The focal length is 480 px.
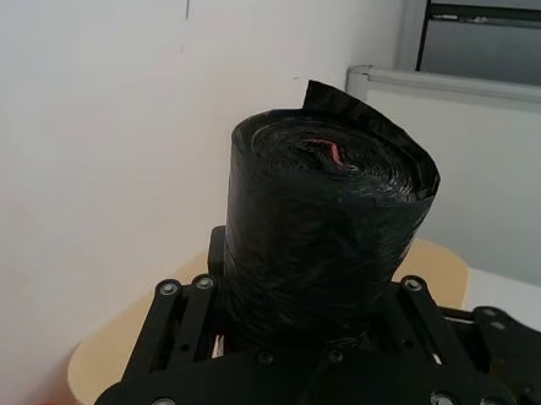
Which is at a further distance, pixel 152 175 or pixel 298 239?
pixel 152 175

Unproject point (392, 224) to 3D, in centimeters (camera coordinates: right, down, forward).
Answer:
(3.0, 0.5, 11.8)

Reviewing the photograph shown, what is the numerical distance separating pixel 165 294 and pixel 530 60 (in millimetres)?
938

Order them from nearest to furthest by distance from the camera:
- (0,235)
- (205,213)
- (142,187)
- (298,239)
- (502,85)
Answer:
(298,239)
(0,235)
(142,187)
(205,213)
(502,85)

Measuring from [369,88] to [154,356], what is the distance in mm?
707

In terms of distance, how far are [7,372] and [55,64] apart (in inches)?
8.11

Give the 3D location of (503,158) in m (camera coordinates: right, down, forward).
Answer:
(0.351, -0.066, 0.719)

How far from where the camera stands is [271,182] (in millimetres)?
114

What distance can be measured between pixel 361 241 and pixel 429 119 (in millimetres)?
685

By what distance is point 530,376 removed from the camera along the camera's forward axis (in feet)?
0.628

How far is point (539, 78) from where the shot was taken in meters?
0.884

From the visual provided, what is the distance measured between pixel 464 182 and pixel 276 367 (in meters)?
0.707

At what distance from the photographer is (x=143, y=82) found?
1.255 ft

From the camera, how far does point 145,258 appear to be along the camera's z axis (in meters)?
0.438

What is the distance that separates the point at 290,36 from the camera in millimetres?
578

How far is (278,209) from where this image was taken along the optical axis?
0.117m

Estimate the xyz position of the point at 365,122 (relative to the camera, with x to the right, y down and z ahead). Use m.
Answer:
(0.028, -0.023, 0.142)

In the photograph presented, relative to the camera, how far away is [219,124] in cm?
49.9

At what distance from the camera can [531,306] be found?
703mm

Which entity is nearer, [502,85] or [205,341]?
[205,341]

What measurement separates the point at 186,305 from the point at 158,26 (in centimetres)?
29.0

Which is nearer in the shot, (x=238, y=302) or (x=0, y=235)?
(x=238, y=302)

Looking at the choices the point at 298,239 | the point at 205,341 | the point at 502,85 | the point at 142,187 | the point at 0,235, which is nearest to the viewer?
the point at 298,239
